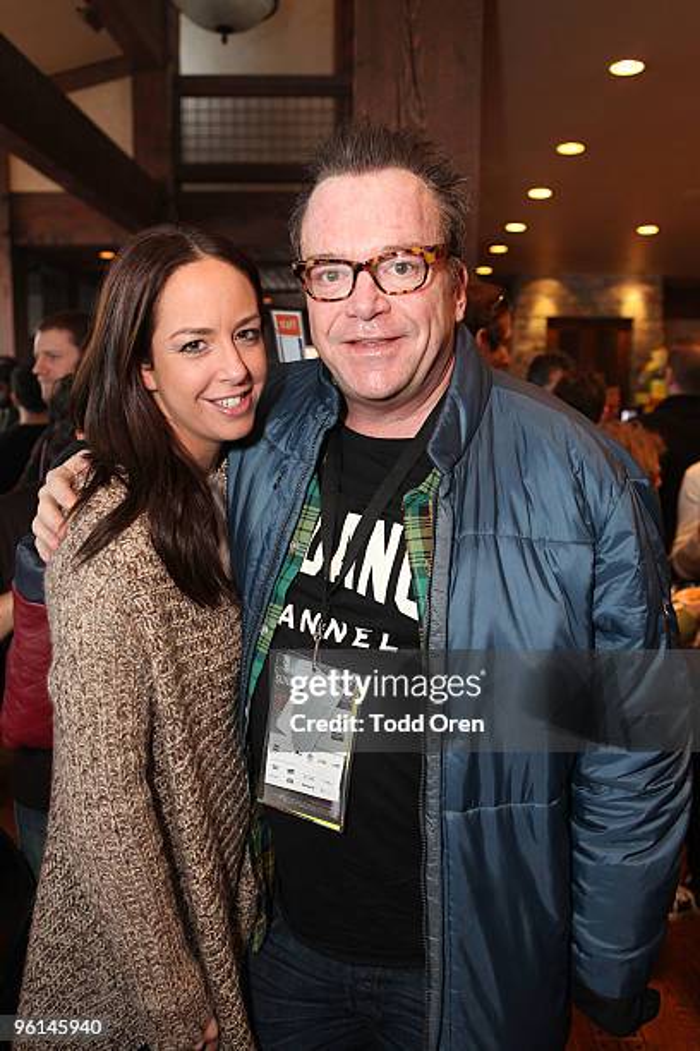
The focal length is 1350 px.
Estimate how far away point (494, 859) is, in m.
1.273
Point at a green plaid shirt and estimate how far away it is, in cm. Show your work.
Position in the image: (278, 598)
Edge pixels: (254, 948), (433, 467)
Size in the image = √((433 - 254)² + (948 - 467)²) = 513 px
True size ≈ 50.4 cm
Distance = focal length × true size / size in the image = 1350 × 50.4 / 513 = 132.6 cm
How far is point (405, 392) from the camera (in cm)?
133.6
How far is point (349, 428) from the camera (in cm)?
141.9
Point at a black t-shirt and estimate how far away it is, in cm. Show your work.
Position in the image: (385, 789)
Edge pixels: (354, 959), (364, 438)
Size in the image = √((364 - 354)² + (959 - 438)²) = 521 px
True size ≈ 52.3 cm
Distance = focal length × true size / size in the image = 1350 × 52.3 / 521 = 135.5 cm
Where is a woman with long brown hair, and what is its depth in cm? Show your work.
Position in the image: (151, 667)
Edge pixels: (131, 1044), (172, 227)
Size in the image = √((172 - 131)² + (1044 - 227)²) = 818 px
True size ≈ 80.5 cm
Distance = focal length × true size / size in the image = 1350 × 80.5 / 818 = 132.9 cm
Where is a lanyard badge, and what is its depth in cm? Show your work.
Position in the image: (314, 680)
Edge pixels: (294, 814), (434, 413)
Size in the image = √((434 - 294)² + (814 - 413)²) = 425 px
True size ≈ 42.7 cm
Distance = focal length × true size / size in the image = 1350 × 42.7 / 425 = 135.6 cm
